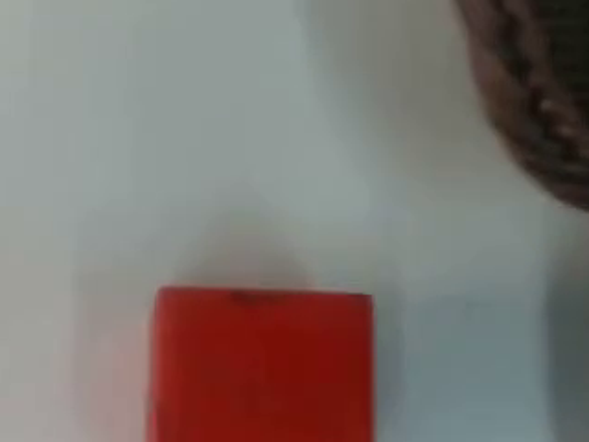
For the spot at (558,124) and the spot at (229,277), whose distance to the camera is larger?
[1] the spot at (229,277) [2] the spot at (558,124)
1
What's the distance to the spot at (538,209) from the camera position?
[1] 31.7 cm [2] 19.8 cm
1
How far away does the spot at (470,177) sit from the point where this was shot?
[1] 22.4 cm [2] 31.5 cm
2
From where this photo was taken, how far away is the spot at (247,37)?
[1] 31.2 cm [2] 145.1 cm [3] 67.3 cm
1
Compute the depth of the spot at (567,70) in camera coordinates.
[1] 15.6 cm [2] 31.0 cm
2
